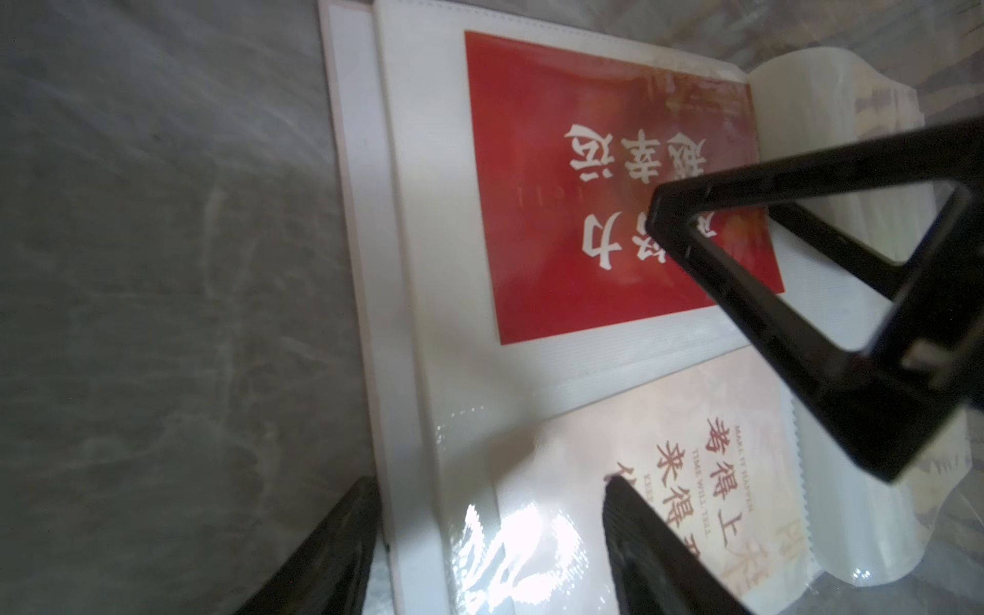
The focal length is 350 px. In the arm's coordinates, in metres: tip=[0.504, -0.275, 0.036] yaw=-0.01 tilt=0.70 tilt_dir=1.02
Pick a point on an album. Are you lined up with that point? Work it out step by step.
Album: pixel (405, 266)
Where the gripper would land if it went straight down: (475, 484)
Error right in the image ~ -0.023 m
Error up in the image ~ 0.062 m
Image right, in the arm's axes = (cos(yaw), sin(yaw)) = (cos(-0.01), sin(-0.01)) = (1.000, -0.010)
Image up, in the arm's axes = (-sin(yaw), cos(yaw)) = (0.010, 1.000)
Move = error right * image right + error up * image up = -0.023 * (1.000, -0.010) + 0.062 * (0.010, 1.000) = (-0.022, 0.062) m
Target = tip + move = (0.504, -0.275) + (-0.022, 0.062) = (0.482, -0.213) m
Distance to move = sqrt((-0.022)**2 + 0.062**2) = 0.066 m
Lined up (within 0.02 m)? 0.066 >= 0.02, so no
